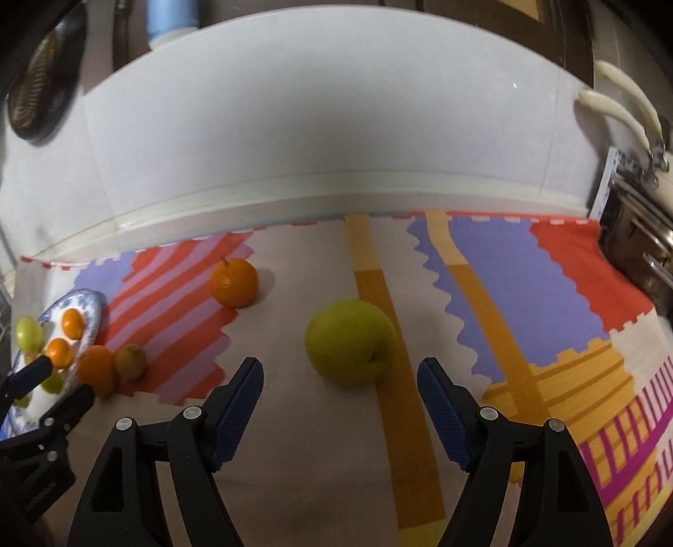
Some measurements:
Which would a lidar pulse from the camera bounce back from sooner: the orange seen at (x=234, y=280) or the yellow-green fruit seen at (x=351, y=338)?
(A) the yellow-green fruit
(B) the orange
A
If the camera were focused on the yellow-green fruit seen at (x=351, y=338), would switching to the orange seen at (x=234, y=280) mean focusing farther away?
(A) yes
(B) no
A
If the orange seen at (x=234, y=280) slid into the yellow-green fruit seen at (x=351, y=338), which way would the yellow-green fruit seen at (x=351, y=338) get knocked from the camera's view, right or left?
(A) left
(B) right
B
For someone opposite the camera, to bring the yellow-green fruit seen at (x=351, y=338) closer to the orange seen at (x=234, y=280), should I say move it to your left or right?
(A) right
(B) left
A
